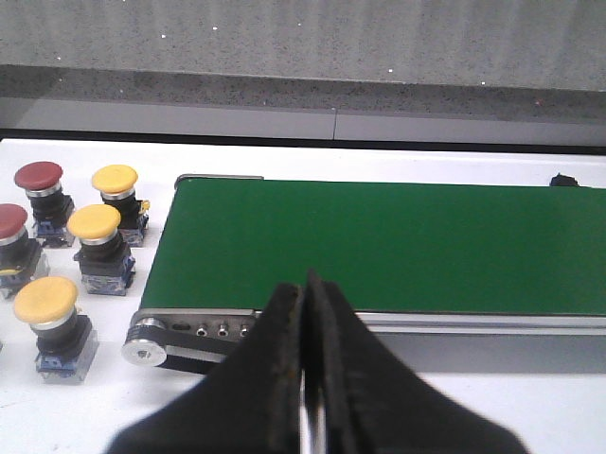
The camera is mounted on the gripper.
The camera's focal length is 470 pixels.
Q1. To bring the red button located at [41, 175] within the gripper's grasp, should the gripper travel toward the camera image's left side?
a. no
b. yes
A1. b

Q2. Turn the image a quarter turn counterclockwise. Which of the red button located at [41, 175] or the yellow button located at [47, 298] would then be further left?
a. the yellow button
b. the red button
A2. b

